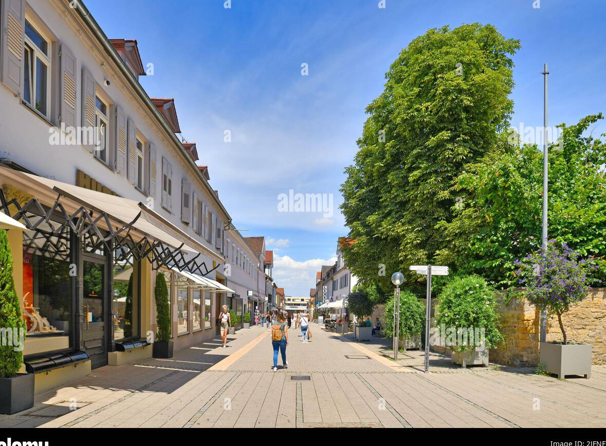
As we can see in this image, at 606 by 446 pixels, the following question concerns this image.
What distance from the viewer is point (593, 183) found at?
14692 millimetres

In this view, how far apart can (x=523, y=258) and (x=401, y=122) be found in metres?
9.06

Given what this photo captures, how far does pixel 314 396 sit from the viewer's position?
27.7ft

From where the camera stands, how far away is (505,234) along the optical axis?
47.7 feet

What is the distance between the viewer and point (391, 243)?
68.5 ft

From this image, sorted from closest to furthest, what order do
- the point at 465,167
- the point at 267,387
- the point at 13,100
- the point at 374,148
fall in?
the point at 13,100 < the point at 267,387 < the point at 465,167 < the point at 374,148

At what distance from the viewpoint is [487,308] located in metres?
12.3

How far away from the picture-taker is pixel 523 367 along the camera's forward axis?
12.6 m

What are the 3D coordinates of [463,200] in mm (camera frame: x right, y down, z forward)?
(6343, -882, 17962)

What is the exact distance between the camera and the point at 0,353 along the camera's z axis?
6.45 meters

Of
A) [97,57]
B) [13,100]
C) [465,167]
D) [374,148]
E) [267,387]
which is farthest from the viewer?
[374,148]

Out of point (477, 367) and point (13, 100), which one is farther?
point (477, 367)

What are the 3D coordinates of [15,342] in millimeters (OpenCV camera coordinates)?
(-4137, 1714, 6555)

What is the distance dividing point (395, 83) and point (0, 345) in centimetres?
1993

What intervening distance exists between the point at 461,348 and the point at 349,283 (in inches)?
1608

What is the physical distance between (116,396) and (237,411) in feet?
7.94

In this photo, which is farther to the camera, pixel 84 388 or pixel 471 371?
pixel 471 371

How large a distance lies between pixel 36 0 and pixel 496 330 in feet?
42.7

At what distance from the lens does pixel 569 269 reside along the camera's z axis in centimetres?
1108

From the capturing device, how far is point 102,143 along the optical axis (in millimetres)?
11767

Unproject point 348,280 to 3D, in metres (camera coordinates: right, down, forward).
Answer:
(5.43, 6.81, 53.87)

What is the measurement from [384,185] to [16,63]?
1657cm

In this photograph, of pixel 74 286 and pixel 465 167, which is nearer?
pixel 74 286
